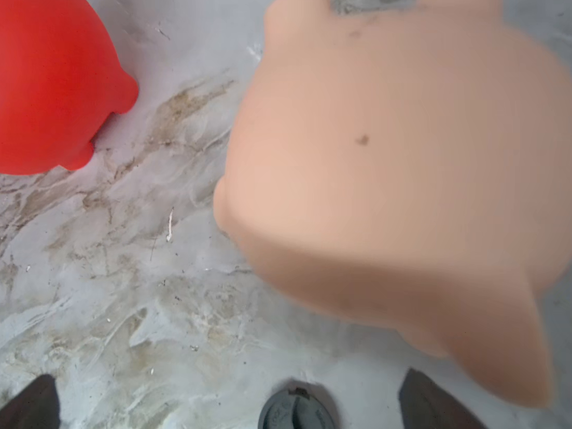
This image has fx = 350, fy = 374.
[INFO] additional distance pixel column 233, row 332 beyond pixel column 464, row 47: 93 mm
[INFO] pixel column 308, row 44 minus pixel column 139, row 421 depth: -77 mm
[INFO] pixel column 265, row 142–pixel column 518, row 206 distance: 65 mm
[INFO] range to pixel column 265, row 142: 109 mm
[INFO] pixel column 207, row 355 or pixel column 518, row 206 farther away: Pixel column 207, row 355
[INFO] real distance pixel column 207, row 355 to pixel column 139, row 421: 51 mm
